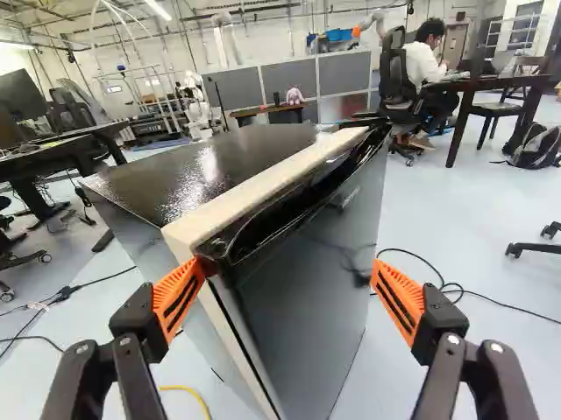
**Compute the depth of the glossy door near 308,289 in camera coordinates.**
284 mm

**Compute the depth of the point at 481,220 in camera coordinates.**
1381 mm

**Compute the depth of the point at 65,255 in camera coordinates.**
1616 mm

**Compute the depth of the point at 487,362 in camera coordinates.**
95 mm

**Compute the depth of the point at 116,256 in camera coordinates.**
1518 mm

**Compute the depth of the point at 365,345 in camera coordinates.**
822 mm

